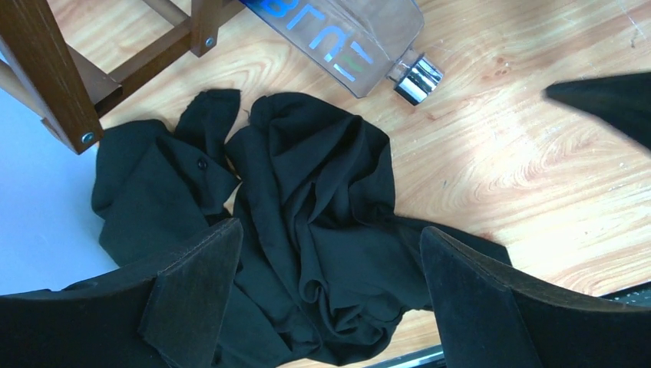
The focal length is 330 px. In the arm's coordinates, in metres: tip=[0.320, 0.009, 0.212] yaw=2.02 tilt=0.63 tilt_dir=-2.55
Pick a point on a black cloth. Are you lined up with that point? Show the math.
Black cloth: at (328, 285)
Spot straight below the gripper: (349, 169)
Offset right in the image ≈ -0.016 m
Offset up in the image ≈ -0.117 m
Image right, in the arm's axes = (cos(yaw), sin(yaw)) = (cos(2.02), sin(2.02)) = (-0.434, 0.901)
Image up, in the arm's axes = (-sin(yaw), cos(yaw)) = (-0.901, -0.434)
Move = offset right · image right + offset up · image up = -0.016 · (-0.434, 0.901) + (-0.117) · (-0.901, -0.434) = (0.112, 0.036) m
Goal = tip + move = (0.320, 0.009) + (0.112, 0.036) = (0.432, 0.045) m
Length of the move = √(0.112² + 0.036²) = 0.118 m
Lined up (within 0.02 m)? 0.118 ≥ 0.02, so no
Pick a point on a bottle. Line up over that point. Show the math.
Bottle: at (355, 34)
Spot straight below the gripper: (349, 169)
Offset right in the image ≈ 0.004 m
Offset up in the image ≈ 0.100 m
Image right, in the arm's axes = (cos(yaw), sin(yaw)) = (cos(2.02), sin(2.02)) = (-0.434, 0.901)
Image up, in the arm's axes = (-sin(yaw), cos(yaw)) = (-0.901, -0.434)
Move = offset right · image right + offset up · image up = 0.004 · (-0.434, 0.901) + 0.100 · (-0.901, -0.434) = (-0.092, -0.040) m
Goal = tip + move = (0.320, 0.009) + (-0.092, -0.040) = (0.228, -0.031) m
Length of the move = √((-0.092)² + (-0.040)²) = 0.100 m
Lined up before the move (within 0.02 m)? 0.100 ≥ 0.02, so no
